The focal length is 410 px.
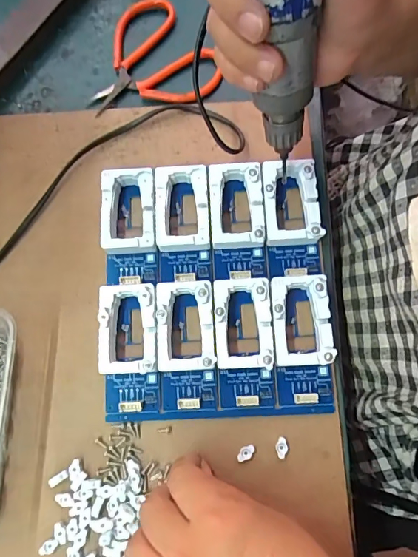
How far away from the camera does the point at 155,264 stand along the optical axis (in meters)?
0.317

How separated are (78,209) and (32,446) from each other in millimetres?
179

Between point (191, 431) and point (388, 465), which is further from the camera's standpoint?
point (388, 465)

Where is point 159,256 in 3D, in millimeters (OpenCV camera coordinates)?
(-37, -17, 318)

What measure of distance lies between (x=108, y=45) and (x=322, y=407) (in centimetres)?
34.6

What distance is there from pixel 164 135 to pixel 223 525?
0.923ft

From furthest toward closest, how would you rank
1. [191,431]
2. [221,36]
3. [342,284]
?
[342,284] > [191,431] > [221,36]

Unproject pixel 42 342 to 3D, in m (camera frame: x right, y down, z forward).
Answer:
(-0.124, 0.048, 0.313)

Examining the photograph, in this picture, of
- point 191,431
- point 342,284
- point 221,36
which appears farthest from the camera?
point 342,284

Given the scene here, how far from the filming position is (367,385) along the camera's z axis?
31.8 cm

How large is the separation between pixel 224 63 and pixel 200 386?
0.681 feet

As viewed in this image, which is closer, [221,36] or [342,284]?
[221,36]

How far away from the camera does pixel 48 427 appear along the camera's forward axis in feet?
0.973

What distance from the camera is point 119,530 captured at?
0.903 ft

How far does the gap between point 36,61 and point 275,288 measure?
28.3 centimetres

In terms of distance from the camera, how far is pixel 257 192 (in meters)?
0.310

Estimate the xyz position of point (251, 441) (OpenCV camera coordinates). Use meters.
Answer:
(0.031, 0.115, 0.287)

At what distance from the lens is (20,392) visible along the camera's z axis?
303mm

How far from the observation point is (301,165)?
311mm

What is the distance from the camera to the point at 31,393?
0.998ft

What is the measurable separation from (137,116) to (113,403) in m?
0.229

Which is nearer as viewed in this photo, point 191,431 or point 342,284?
point 191,431

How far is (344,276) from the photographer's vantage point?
1.101ft
